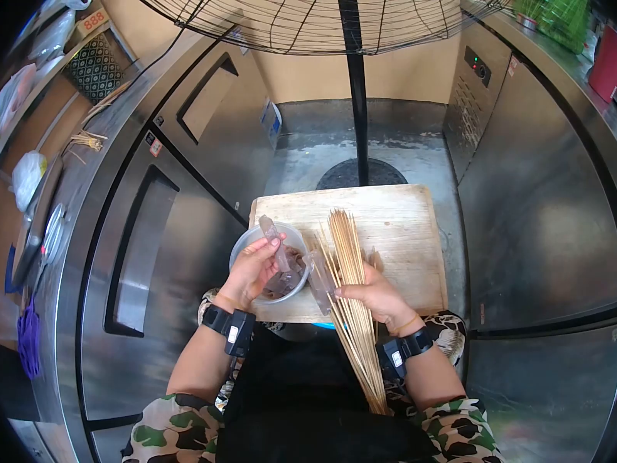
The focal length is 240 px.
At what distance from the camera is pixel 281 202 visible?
2.106 ft

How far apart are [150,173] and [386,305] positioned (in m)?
0.479

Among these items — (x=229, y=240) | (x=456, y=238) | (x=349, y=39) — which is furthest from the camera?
(x=456, y=238)

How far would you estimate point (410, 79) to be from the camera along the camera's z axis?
795mm

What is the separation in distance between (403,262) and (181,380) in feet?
1.656

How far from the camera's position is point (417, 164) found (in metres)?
1.065

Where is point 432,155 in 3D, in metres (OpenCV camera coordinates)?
(0.640, -0.404, 1.073)

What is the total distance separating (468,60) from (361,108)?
517mm

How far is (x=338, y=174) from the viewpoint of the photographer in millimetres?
1057

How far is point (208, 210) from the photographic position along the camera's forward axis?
56.9 centimetres

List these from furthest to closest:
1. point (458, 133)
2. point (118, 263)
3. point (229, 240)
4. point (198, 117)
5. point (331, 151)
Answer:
point (331, 151), point (458, 133), point (229, 240), point (198, 117), point (118, 263)

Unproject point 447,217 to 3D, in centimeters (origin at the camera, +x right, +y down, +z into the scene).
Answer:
(62.1, -6.6, 93.0)

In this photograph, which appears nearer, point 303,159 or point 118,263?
point 118,263

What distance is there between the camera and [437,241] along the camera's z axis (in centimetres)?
52.3

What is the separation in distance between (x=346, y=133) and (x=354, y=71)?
0.655 meters

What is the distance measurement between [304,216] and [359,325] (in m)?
0.331

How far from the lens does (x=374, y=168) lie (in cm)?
102.9

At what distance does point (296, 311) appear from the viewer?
1.723 feet

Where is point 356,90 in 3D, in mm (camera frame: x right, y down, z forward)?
(112, -346, 500)

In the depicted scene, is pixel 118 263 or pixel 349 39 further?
pixel 349 39

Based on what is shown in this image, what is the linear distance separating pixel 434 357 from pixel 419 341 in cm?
4.2

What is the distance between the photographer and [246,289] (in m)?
0.364

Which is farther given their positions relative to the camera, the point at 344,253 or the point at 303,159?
the point at 303,159
